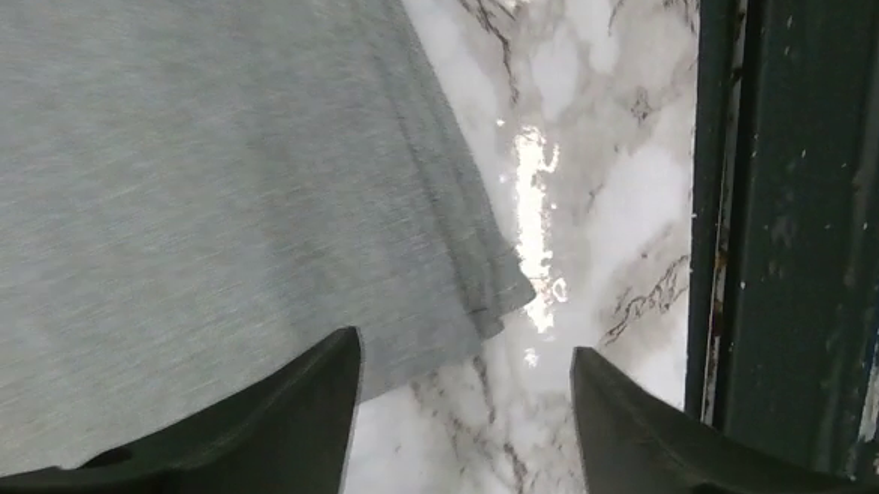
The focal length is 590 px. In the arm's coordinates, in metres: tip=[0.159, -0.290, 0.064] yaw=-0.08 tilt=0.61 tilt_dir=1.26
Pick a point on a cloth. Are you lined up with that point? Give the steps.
Cloth: at (238, 173)
Going straight down, the gripper lands at: (442, 301)
Gap right in the picture ≈ -0.060 m
Gap up in the picture ≈ 0.044 m
Picture right, in the arm's axes = (cos(yaw), sin(yaw)) = (cos(-0.08), sin(-0.08)) = (0.997, -0.080)
Picture up, in the arm's axes = (-sin(yaw), cos(yaw)) = (0.080, 0.997)
Move = gap right × picture right + gap up × picture up = -0.060 × (0.997, -0.080) + 0.044 × (0.080, 0.997) = (-0.056, 0.049) m
New position = tip + move = (0.159, -0.290) + (-0.056, 0.049) = (0.103, -0.241) m
Length of the move = √((-0.056)² + 0.049²) = 0.074 m
Lined up (within 0.02 m)? 0.074 ≥ 0.02, so no
